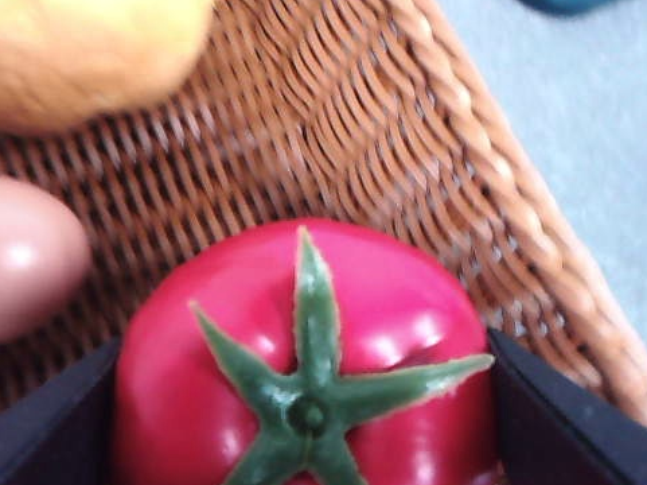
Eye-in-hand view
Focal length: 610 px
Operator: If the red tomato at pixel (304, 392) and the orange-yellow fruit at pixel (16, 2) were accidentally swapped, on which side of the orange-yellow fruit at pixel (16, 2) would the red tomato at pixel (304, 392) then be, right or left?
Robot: left
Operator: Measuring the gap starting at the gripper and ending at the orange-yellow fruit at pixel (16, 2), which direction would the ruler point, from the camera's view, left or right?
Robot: left
